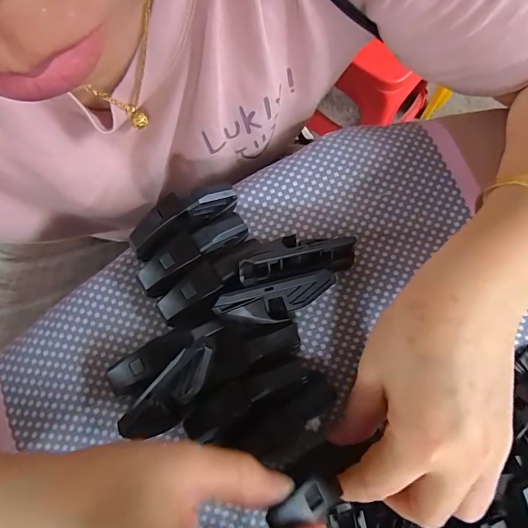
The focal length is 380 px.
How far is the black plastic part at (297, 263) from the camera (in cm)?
22.4
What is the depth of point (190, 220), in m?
0.231
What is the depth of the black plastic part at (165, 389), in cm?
20.1
